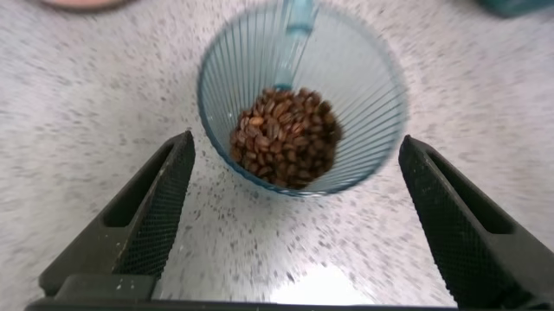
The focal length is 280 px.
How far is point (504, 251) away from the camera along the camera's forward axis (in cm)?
6.9

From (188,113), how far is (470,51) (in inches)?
10.22

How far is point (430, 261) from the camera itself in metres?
0.209

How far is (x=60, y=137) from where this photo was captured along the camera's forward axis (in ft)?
0.654

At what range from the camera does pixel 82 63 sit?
21.4 cm

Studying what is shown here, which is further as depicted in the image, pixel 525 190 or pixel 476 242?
pixel 525 190

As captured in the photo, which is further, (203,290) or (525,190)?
(525,190)

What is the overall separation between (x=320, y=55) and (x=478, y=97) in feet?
0.618

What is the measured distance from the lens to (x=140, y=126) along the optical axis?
0.208 meters

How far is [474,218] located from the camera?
7.8 cm

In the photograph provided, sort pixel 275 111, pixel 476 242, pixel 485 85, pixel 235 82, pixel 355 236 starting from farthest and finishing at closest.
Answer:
pixel 485 85
pixel 355 236
pixel 275 111
pixel 235 82
pixel 476 242

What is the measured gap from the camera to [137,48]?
0.727 ft

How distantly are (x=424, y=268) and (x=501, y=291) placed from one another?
0.162 metres

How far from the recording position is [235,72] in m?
0.135

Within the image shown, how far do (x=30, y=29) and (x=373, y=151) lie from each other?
26.8cm

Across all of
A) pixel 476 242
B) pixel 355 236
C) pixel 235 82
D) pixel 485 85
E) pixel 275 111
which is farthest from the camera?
pixel 485 85

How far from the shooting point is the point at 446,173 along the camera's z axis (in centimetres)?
9.5

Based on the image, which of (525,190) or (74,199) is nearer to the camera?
(74,199)

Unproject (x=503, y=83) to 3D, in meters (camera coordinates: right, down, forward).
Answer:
(0.212, -0.065, 0.253)

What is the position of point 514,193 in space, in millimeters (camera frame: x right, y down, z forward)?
(202, 33, 230)

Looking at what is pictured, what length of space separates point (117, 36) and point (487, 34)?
1.090 feet

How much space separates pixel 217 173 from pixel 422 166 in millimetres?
142

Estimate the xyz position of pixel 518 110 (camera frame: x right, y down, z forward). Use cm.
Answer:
(22.3, -4.0, 24.9)
